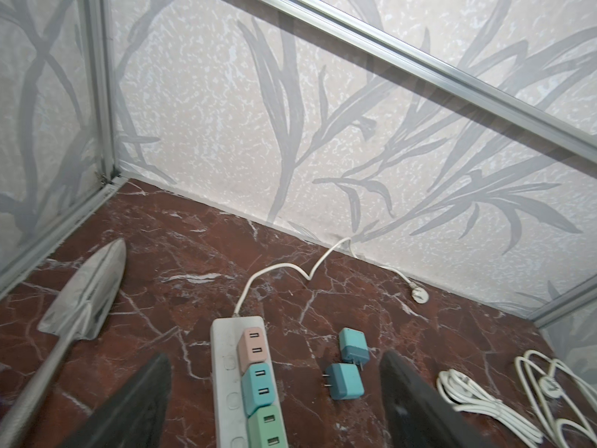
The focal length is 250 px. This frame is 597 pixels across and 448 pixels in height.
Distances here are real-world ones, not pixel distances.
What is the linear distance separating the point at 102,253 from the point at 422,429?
1.484ft

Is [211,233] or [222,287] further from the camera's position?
[211,233]

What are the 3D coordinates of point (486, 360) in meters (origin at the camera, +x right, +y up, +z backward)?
(0.402, -0.276, -0.584)

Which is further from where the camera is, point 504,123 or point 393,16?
point 504,123

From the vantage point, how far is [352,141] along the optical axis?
1.725 ft

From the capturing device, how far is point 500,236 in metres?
0.654

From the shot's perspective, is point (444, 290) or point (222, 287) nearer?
point (222, 287)

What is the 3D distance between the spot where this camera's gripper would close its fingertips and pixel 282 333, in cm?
35.6

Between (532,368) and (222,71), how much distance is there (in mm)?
886

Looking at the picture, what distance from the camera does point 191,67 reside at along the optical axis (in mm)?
448

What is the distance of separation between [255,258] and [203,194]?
0.215 m

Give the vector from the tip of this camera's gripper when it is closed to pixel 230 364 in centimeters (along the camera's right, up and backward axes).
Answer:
(-8.3, -12.5, -23.4)

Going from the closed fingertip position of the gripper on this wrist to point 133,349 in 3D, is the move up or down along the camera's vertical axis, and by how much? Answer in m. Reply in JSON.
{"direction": "down", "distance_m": 0.108}

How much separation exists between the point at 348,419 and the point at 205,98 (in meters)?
0.568

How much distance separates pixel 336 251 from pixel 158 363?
22.59 inches

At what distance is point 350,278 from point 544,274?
53.4 cm

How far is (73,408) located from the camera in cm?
25.7

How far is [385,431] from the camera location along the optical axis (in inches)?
15.32

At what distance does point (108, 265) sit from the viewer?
363 millimetres

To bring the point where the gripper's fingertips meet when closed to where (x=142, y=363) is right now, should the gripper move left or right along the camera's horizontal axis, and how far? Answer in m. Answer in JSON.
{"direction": "left", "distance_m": 0.197}

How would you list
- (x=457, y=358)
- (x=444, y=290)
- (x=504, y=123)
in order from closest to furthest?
(x=504, y=123), (x=457, y=358), (x=444, y=290)

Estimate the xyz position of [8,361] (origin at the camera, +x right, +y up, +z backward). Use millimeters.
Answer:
(-332, -148, -258)

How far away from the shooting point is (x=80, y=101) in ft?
1.404

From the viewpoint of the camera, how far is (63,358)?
275mm

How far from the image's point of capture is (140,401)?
0.071 meters

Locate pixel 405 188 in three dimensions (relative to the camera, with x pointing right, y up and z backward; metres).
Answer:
(0.234, 0.074, -0.585)

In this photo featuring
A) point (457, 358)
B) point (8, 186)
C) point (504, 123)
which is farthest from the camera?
point (457, 358)
